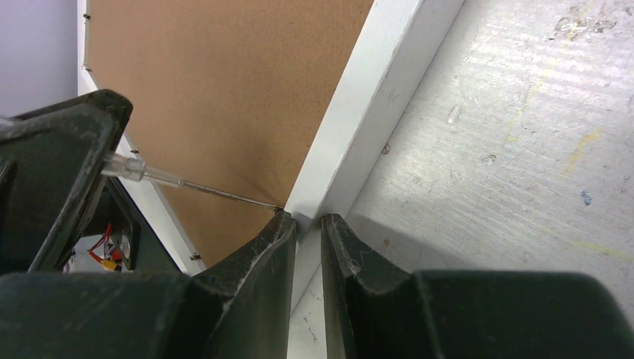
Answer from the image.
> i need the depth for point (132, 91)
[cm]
The camera is 29.9 cm from point (132, 91).
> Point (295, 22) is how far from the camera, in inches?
It's about 6.0 in away.
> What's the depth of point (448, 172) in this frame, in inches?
The camera is 4.9 in from point (448, 172).
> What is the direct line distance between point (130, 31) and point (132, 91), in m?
About 0.053 m, straight-line.
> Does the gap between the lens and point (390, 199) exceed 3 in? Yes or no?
yes
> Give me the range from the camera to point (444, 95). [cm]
Somewhere near 12.3 cm.
